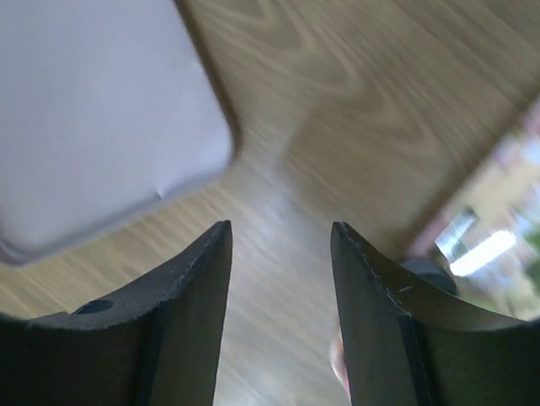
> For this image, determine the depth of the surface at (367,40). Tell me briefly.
7.1in.
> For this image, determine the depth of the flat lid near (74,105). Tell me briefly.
8.4in.
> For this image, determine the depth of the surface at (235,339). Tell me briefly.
8.6in.
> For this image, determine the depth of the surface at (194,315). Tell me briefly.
3.8in.
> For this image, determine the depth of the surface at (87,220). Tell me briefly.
8.7in.
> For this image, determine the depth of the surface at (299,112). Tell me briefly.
7.5in.
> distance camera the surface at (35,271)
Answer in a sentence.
The surface at (35,271) sits about 9.5in away.
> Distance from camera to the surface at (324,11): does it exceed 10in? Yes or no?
no
